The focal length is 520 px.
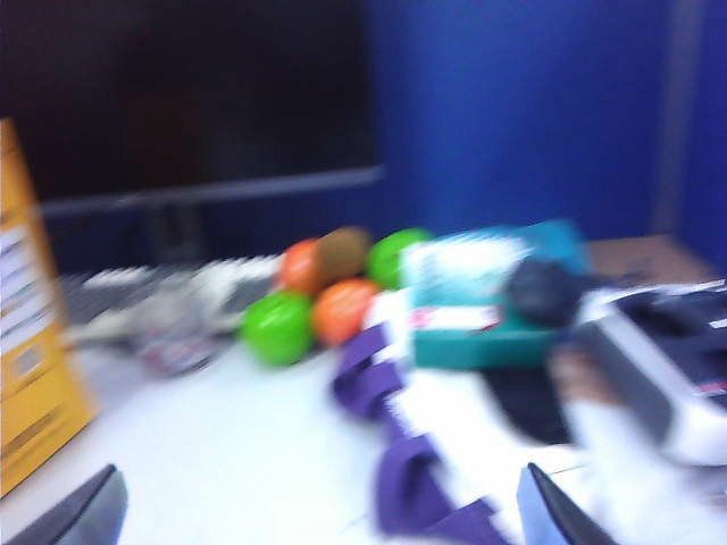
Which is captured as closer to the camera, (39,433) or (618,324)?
(618,324)

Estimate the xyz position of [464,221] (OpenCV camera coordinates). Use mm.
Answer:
(136, -71, 747)

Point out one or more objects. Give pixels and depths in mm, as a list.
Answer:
- purple cloth (399, 477): 322 mm

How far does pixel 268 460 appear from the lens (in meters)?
0.433

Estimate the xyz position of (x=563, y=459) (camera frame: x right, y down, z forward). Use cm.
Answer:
(12.7, 12.3, 34.0)

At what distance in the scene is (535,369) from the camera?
0.410 m

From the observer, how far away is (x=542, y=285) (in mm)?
405

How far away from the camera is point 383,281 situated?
1.855ft

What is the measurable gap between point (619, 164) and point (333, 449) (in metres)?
0.539

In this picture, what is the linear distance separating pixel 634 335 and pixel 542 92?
0.411m

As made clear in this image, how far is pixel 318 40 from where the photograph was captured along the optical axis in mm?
548

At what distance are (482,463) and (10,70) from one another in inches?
25.19

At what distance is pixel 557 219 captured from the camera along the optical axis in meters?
0.736

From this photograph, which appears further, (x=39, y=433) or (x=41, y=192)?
(x=41, y=192)

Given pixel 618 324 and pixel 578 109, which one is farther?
pixel 578 109

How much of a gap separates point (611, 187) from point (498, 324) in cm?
41.4

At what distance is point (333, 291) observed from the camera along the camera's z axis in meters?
0.565

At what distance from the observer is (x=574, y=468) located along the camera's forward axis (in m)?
0.334
